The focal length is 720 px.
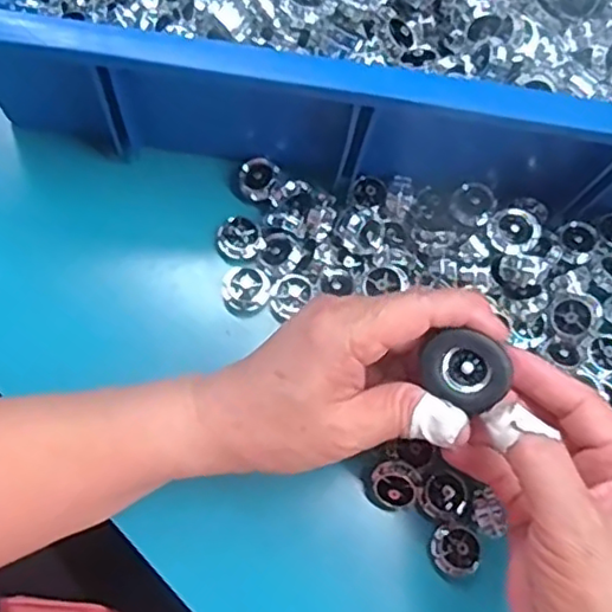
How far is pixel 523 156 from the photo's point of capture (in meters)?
0.41

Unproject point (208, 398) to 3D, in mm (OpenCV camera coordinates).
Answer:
(-44, 42, 320)

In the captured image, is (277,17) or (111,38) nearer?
(111,38)

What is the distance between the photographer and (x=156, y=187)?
43.7 centimetres

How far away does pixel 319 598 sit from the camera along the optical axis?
1.210 ft

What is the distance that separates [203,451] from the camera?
31.5 centimetres

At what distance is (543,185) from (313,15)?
0.525 ft

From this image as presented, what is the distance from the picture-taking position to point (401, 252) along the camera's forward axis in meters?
0.40

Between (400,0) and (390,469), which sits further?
(400,0)

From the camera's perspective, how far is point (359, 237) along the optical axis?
393mm

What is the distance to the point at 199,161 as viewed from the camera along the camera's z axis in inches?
16.79

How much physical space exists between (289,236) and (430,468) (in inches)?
5.67

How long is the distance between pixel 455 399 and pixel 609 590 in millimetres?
90

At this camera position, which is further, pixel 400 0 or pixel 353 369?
pixel 400 0

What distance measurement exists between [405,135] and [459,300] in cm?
13.3

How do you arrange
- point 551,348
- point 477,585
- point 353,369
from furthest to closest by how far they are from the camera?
point 551,348, point 477,585, point 353,369

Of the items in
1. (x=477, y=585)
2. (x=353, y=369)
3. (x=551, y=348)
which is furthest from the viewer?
(x=551, y=348)

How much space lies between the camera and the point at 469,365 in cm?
31.2

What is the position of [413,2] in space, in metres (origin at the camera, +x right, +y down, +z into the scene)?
(0.059, -0.168, 0.406)

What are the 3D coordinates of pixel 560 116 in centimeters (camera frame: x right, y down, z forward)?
(11.7, -8.7, 34.0)

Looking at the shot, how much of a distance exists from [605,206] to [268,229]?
0.635 ft

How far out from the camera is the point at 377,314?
29.9cm

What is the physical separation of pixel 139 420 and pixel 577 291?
9.48 inches
